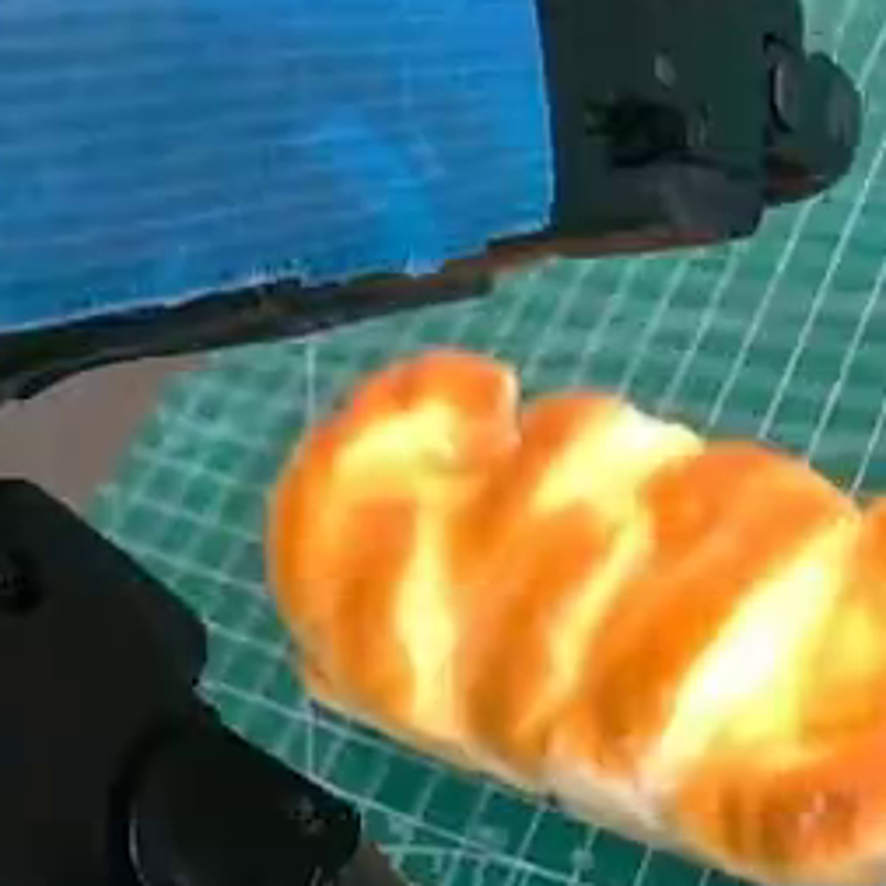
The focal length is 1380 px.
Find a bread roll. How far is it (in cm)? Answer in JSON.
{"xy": [621, 614], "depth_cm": 17.4}
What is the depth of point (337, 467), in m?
0.195
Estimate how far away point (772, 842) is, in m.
0.169
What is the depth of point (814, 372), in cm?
25.0
